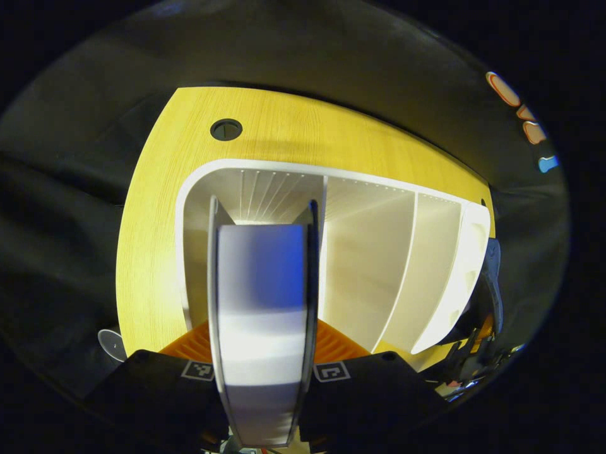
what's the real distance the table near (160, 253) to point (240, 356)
9.5 inches
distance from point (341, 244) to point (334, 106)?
13.0 inches
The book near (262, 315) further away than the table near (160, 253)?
No
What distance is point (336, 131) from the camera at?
13.8 inches
